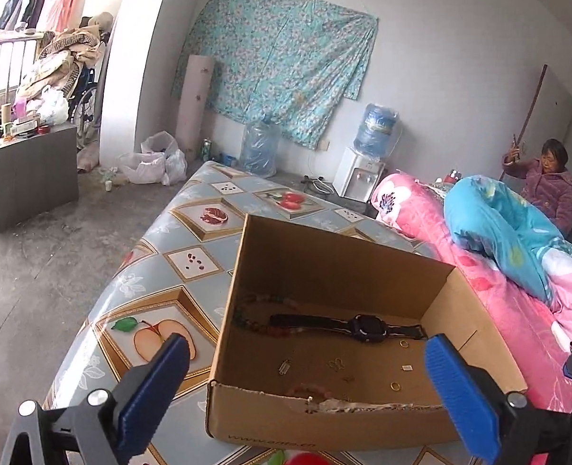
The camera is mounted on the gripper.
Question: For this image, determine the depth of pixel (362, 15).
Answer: around 169 cm

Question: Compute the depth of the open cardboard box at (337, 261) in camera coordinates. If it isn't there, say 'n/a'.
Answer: around 36 cm

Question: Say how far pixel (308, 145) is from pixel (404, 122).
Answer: around 80 cm

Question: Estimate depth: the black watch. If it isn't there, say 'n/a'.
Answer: around 36 cm

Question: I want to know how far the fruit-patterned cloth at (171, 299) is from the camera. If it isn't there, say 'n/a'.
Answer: around 33 cm

